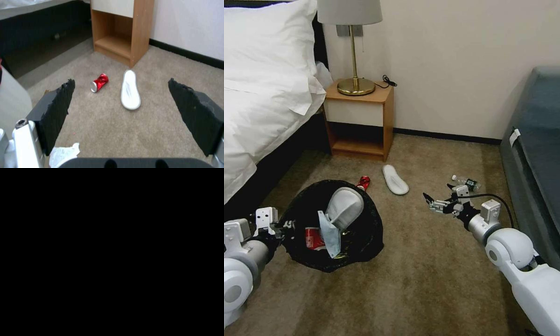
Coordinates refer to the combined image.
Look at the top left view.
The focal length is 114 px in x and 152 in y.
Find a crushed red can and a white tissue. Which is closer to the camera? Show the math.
Crushed red can: pixel (99, 82), depth ≈ 70.4 cm
White tissue: pixel (62, 152), depth ≈ 46.1 cm
Depths: 46.1 < 70.4
Answer: white tissue
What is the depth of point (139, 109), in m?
0.610
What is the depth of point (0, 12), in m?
0.553
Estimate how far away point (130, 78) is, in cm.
72.8
